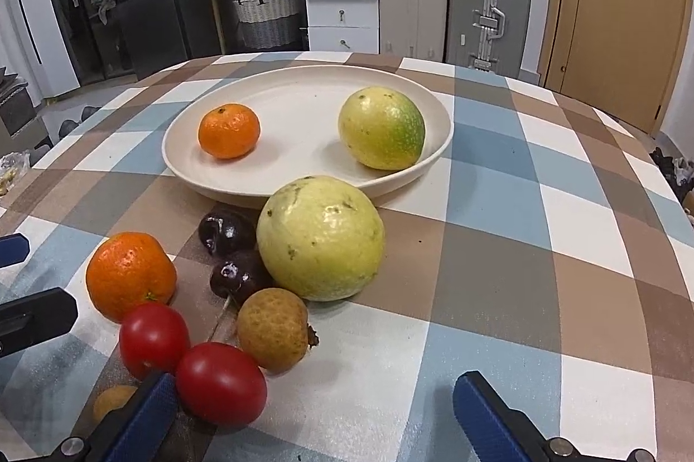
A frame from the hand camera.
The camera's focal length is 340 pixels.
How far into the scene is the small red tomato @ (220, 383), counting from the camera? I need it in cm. 10.0 centimeters
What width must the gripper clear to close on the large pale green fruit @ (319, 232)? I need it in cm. 4.6 centimeters
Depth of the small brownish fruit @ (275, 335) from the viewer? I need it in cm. 11.2 centimeters
